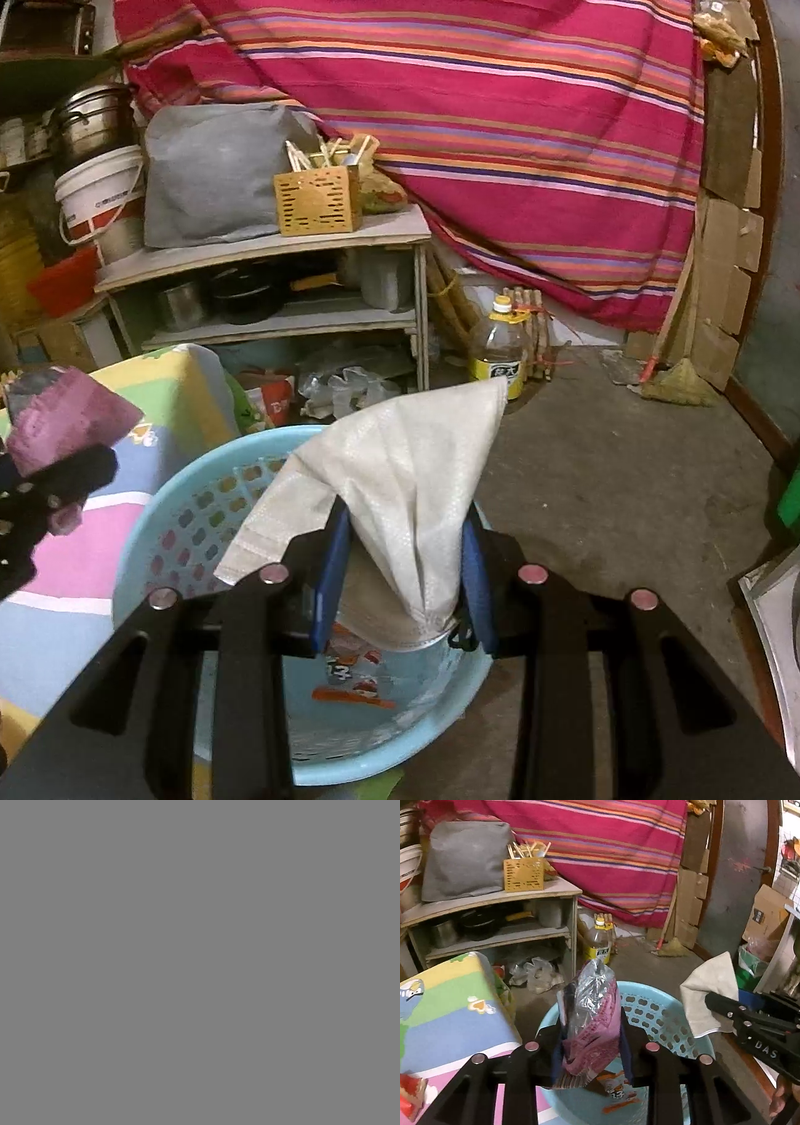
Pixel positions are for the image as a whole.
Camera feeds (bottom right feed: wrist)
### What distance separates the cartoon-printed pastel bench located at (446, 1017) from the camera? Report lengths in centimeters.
21.0 cm, roughly.

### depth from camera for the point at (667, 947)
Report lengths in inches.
I'd estimate 56.9 in.

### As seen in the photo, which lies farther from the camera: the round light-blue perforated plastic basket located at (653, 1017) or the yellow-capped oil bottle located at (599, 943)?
Looks like the yellow-capped oil bottle.

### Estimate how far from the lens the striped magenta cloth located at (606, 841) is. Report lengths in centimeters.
The striped magenta cloth located at (606, 841) sits about 90.4 cm away.

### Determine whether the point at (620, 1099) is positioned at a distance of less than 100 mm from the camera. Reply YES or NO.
NO

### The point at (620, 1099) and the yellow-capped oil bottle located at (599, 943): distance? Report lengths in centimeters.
That's roughly 87.4 cm.

